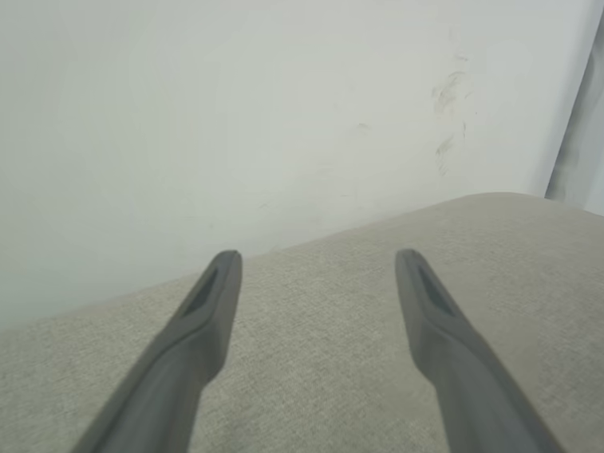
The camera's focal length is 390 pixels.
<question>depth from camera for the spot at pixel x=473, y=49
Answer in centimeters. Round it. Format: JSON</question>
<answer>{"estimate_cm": 63}</answer>
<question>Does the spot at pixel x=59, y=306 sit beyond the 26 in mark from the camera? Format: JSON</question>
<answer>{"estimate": false}</answer>
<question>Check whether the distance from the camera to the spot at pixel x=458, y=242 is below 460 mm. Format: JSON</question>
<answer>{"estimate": true}</answer>
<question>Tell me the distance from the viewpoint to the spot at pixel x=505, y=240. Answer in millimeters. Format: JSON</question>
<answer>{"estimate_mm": 361}</answer>
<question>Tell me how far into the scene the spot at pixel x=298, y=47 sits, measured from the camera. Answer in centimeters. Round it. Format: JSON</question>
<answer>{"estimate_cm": 46}</answer>
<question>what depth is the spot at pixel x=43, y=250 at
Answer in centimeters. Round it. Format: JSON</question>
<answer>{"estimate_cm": 38}</answer>
